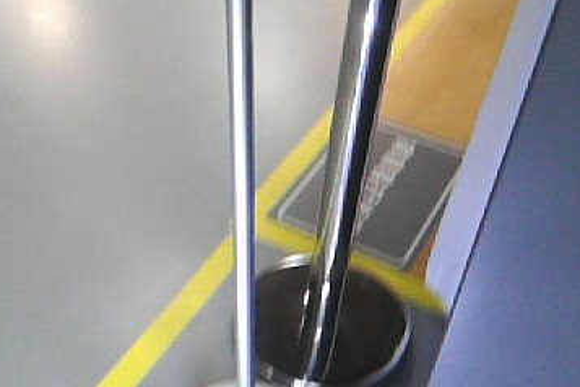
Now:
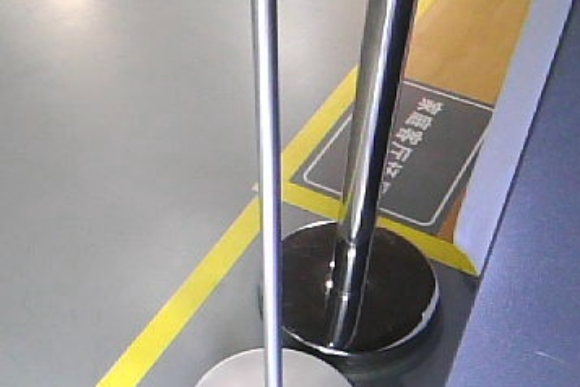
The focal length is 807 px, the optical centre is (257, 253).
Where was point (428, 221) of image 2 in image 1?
[399, 262]
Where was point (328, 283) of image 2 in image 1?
[302, 320]
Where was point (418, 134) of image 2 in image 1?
[391, 173]
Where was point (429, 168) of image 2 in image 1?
[402, 208]
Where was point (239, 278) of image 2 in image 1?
[212, 315]
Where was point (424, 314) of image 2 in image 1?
[396, 352]
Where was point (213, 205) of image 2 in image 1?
[189, 241]
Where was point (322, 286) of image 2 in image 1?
[295, 323]
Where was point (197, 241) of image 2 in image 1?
[173, 276]
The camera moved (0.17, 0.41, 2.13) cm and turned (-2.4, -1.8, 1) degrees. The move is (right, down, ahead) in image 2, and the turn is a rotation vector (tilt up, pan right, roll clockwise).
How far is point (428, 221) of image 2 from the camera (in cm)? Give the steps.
In image 1: (399, 262)
Lens distortion: small
Corrected for the turn = (399, 262) rotated by (2.4, 1.8, -1) degrees = (425, 225)
Parallax in y = 225 - 221 = 4 px, too small to triangulate
Depth by eye ≈ 147.0 cm
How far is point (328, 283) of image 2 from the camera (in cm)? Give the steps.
In image 1: (302, 320)
Lens distortion: small
Corrected for the turn = (302, 320) rotated by (2.4, 1.8, -1) degrees = (328, 285)
Parallax in y = 285 - 283 = 2 px, too small to triangulate
Depth by eye ≈ 127.6 cm
